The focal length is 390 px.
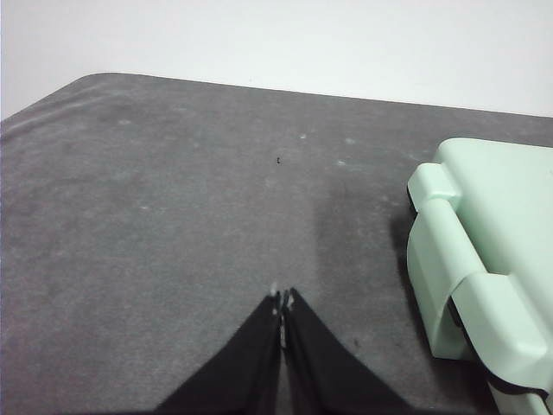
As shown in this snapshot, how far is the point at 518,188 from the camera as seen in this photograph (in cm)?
25.9

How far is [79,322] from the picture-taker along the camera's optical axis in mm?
251

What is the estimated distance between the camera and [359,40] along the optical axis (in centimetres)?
64.6

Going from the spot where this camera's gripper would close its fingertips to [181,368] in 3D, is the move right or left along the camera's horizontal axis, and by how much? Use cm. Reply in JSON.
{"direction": "left", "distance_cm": 6.0}

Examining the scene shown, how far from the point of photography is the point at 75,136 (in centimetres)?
47.1

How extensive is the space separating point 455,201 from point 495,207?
0.029 meters

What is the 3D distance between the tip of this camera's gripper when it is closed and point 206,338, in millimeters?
145

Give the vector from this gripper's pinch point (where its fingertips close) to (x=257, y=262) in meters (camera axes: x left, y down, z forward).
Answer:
(0.022, 0.014, 0.188)

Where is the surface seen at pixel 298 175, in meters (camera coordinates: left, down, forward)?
(-0.017, -0.036, 0.435)

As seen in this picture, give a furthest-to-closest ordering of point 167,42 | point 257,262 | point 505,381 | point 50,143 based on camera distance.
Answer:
point 167,42, point 50,143, point 257,262, point 505,381

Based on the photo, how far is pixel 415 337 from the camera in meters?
0.261

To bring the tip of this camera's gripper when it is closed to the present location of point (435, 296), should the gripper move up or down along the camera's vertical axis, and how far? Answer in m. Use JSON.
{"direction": "down", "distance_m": 0.023}

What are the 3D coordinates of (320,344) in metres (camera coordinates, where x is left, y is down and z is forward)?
(-0.008, 0.030, 0.086)

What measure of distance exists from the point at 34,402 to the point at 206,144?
33.2cm

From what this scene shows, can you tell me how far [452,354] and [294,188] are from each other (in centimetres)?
22.2

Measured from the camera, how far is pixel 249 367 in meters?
0.078

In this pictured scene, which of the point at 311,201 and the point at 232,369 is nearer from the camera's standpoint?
the point at 232,369

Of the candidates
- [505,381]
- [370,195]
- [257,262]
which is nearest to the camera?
[505,381]

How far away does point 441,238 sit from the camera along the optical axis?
23.7cm

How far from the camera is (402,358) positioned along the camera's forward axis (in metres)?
0.247

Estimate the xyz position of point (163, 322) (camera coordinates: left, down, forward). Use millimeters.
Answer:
(78, 74, 256)

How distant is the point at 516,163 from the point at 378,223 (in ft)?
0.405

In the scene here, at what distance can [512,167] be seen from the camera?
0.941 ft

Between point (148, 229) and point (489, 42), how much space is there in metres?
0.612

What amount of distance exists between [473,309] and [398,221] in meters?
0.187

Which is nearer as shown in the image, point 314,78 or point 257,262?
point 257,262

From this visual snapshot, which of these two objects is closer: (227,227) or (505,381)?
(505,381)
